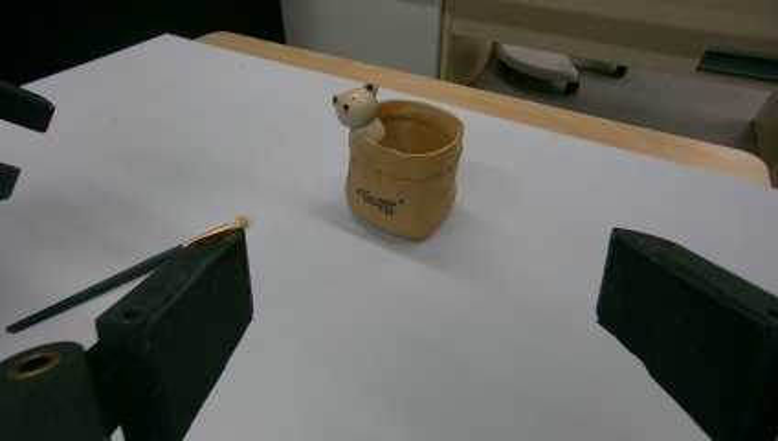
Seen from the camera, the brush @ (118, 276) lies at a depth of 27 cm.
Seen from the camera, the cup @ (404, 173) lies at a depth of 25 cm.
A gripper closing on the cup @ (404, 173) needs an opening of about 7 cm.
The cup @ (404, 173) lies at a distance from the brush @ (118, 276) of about 21 cm.
